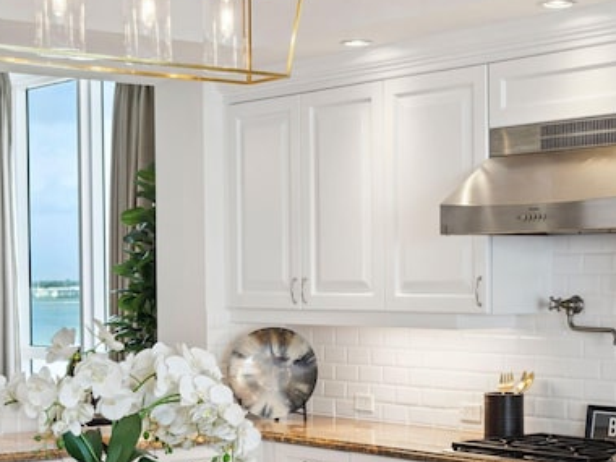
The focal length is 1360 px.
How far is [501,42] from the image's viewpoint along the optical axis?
5117 millimetres

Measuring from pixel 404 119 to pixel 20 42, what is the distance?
1575mm

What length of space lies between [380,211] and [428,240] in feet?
0.98

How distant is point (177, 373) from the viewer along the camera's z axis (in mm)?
3404

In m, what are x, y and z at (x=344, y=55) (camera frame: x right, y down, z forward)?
(0.15, -0.74, 5.75)

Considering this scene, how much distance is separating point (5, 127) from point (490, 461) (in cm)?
504

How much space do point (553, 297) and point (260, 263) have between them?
1455 millimetres

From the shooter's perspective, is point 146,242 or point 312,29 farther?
point 146,242

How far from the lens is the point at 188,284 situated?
637 cm

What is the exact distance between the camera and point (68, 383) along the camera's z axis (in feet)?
10.9

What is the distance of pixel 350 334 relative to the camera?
246 inches

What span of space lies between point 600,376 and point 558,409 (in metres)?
0.25

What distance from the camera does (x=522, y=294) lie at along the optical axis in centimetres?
528

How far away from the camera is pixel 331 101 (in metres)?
5.84

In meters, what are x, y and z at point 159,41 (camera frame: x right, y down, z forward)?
(-0.35, -0.45, 3.26)

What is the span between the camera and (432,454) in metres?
5.02

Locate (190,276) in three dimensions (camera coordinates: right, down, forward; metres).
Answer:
(-0.55, 0.21, 6.37)

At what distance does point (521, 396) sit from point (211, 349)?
162 centimetres

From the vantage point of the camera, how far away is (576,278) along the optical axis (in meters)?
5.25

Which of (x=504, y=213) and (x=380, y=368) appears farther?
(x=380, y=368)

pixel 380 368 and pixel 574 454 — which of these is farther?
pixel 380 368
